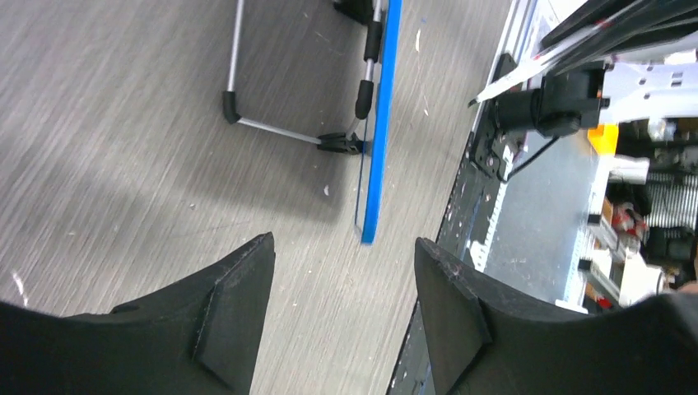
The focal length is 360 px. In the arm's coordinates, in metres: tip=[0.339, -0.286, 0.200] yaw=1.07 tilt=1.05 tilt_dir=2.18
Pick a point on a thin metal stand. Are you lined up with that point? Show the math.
Thin metal stand: pixel (280, 131)
Spot straight below the gripper: (210, 224)
Offset right in the picture ≈ 0.058 m
Offset up in the picture ≈ 0.083 m
Picture right, in the arm's axes = (cos(yaw), sin(yaw)) = (cos(1.07), sin(1.07)) = (0.480, 0.877)
Picture up, in the arm's axes = (-sin(yaw), cos(yaw)) = (-0.877, 0.480)
Move = offset right × picture right + offset up × picture up = 0.058 × (0.480, 0.877) + 0.083 × (-0.877, 0.480) = (-0.045, 0.091) m
Goal = tip + move = (0.339, -0.286) + (-0.045, 0.091) = (0.294, -0.195) m
Distance to move = √((-0.045)² + 0.091²) = 0.102 m
Lined up (within 0.02 m)? 0.102 ≥ 0.02, so no
